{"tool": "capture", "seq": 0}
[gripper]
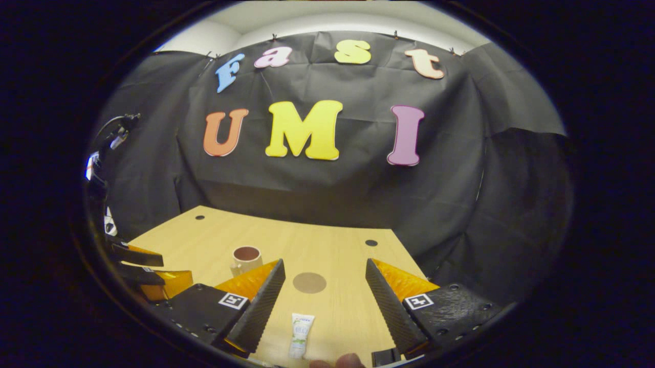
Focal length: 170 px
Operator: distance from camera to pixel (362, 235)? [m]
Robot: 0.676 m
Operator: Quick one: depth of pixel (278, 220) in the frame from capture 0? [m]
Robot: 0.795 m
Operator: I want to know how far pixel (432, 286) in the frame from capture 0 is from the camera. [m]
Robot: 0.074 m
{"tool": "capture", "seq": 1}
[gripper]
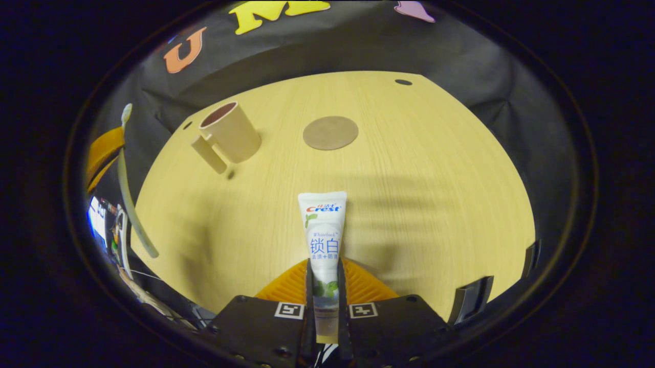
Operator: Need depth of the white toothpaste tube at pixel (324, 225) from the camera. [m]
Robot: 0.142 m
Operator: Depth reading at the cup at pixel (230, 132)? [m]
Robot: 0.197 m
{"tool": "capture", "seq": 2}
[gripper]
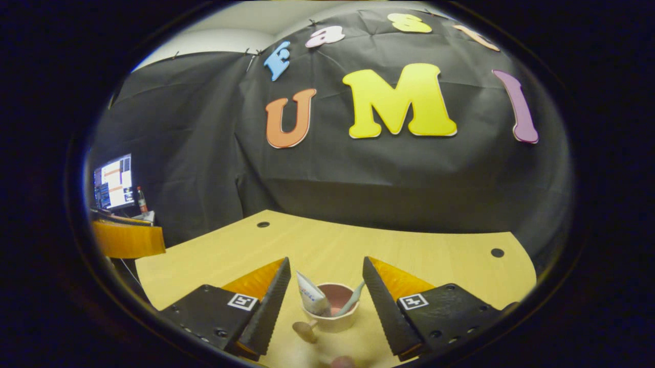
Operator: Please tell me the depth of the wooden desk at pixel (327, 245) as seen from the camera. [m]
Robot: 0.441 m
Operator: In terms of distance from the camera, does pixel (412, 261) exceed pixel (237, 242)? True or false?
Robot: false
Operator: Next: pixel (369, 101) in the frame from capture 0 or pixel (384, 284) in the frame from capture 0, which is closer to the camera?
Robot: pixel (384, 284) in the frame from capture 0
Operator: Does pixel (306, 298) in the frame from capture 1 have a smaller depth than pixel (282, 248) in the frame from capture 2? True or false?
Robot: true
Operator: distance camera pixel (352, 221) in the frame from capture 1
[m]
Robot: 0.176 m
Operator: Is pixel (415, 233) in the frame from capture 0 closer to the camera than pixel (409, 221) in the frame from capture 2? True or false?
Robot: false
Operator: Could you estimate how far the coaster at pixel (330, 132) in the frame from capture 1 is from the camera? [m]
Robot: 0.254 m
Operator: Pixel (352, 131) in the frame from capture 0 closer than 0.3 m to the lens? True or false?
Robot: false
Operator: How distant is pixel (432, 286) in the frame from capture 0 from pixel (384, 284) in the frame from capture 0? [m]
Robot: 0.036 m
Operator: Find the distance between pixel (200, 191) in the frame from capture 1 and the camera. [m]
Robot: 0.236 m
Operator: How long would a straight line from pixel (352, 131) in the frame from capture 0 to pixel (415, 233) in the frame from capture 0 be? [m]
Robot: 0.643 m
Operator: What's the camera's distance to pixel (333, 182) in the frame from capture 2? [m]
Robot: 0.579 m
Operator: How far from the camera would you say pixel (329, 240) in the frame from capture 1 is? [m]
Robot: 0.134 m
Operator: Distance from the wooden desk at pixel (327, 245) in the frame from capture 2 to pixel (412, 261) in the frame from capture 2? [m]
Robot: 0.238 m
